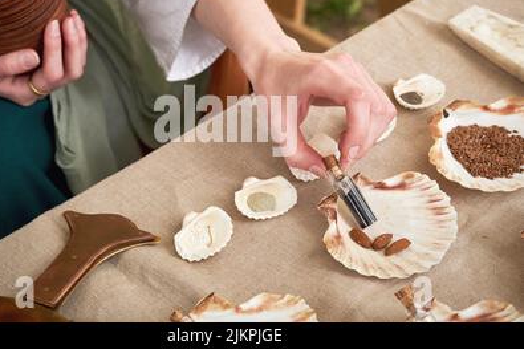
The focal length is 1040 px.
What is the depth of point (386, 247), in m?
0.870
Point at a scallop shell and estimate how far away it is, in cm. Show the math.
Location: (248, 311)
Edges: (171, 315), (312, 309)
Size in pixels = √((312 − 171)² + (315 − 309)²) = 141 px
Real size ≈ 11.3 cm
Depth = focal length × real size / size in pixels = 1040 × 11.3 / 141 = 83.3 cm
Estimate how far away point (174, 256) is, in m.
0.893
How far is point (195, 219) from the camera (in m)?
0.909
